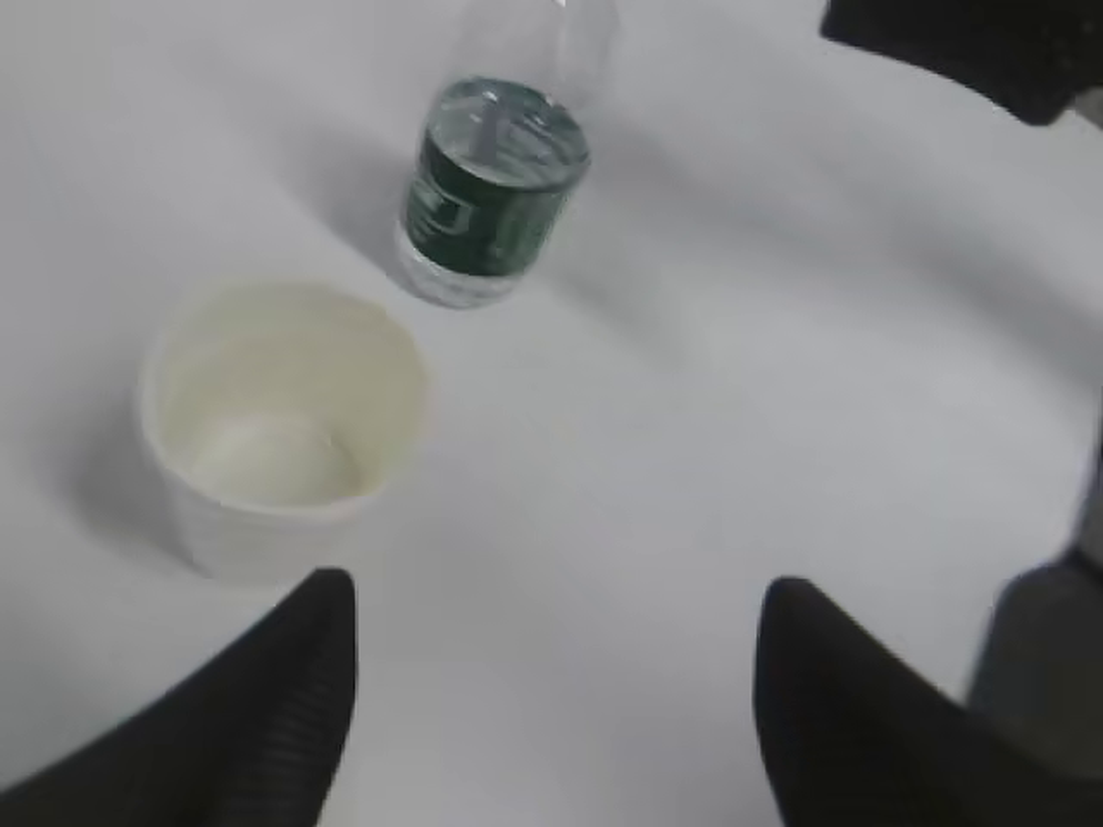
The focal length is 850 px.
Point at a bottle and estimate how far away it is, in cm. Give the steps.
Pixel: (504, 162)
Edge pixels: (426, 124), (586, 169)
Size in the image = √((586 - 426)² + (169 - 124)²) = 166 px
Physical size ≈ 6.1 cm
Distance from the camera = focal length · physical size / size in the image = 850 · 6.1 / 166 = 31.2 cm
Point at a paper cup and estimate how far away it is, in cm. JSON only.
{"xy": [281, 395], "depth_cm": 29.3}
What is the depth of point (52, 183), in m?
0.333
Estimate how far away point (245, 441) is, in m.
0.297
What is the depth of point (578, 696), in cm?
28.8
